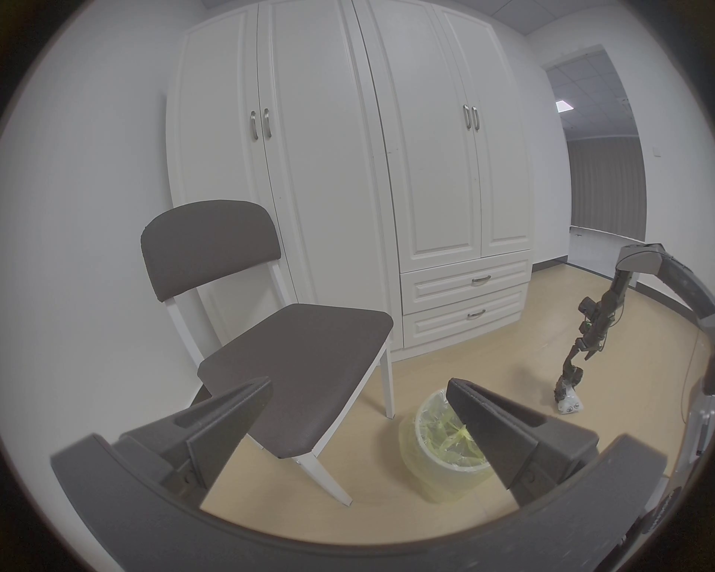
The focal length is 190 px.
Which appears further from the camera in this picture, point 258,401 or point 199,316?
point 199,316

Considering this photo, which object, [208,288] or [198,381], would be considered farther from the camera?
[198,381]

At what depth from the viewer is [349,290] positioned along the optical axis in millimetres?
724

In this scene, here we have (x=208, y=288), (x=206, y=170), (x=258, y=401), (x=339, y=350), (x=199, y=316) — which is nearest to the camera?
(x=258, y=401)

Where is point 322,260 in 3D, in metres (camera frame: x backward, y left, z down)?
(-0.671, 0.121, -0.095)

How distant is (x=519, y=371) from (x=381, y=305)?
27.29 inches

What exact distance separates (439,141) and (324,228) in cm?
53.9

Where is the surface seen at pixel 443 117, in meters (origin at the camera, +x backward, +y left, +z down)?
(-0.546, -0.328, -0.644)

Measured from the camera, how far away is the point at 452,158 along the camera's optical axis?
23.89 inches

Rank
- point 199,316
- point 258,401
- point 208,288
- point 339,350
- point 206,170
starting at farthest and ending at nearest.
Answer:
point 199,316, point 208,288, point 206,170, point 339,350, point 258,401

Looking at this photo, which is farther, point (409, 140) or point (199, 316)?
point (199, 316)

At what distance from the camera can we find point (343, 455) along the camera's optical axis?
19.69 inches

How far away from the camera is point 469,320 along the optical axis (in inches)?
34.47

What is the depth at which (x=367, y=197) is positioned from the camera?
62.0cm

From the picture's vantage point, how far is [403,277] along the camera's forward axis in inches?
29.12

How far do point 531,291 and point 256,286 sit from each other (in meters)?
1.897

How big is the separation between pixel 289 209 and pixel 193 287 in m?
0.377

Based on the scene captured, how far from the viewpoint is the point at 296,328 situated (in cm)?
47.2

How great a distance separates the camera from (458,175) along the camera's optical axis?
634 millimetres

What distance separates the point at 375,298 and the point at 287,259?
36.3cm

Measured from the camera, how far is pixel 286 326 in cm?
49.2

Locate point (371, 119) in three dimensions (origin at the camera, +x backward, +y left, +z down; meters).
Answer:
(-0.528, -0.048, -0.568)

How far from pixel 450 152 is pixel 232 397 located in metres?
0.874
